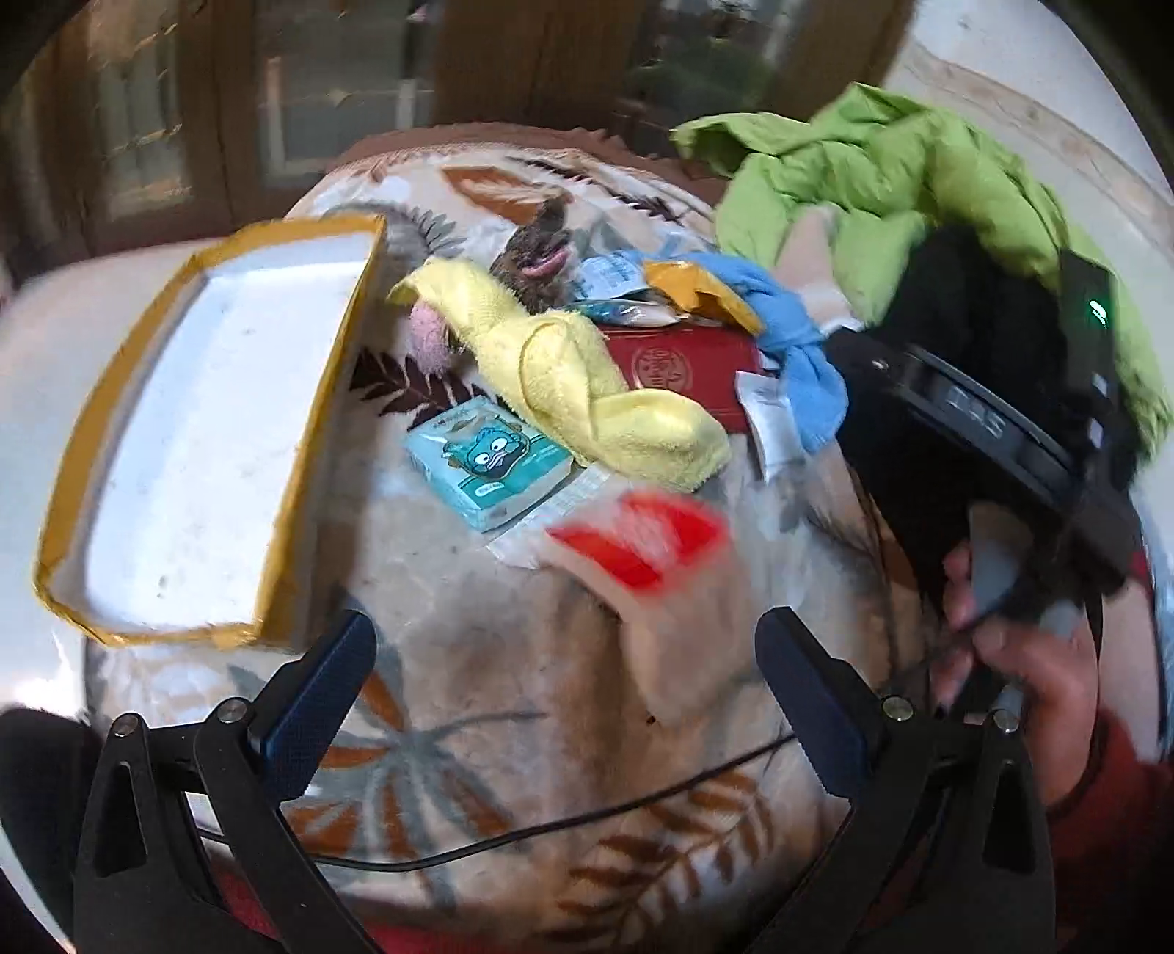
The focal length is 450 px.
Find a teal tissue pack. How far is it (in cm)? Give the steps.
Position in the image: (483, 459)
Edge pixels: (438, 493), (529, 425)
Size in the image = sqrt((529 - 438)**2 + (493 - 425)**2) = 114 px
Actual size ~ 5.5 cm
Distance from the camera = focal length * actual size / size in the image = 450 * 5.5 / 114 = 21.7 cm
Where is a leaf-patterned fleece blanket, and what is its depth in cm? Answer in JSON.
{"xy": [499, 713], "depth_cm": 18.3}
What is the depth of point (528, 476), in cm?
20.4
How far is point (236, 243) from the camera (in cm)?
24.9
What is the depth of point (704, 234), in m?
0.454
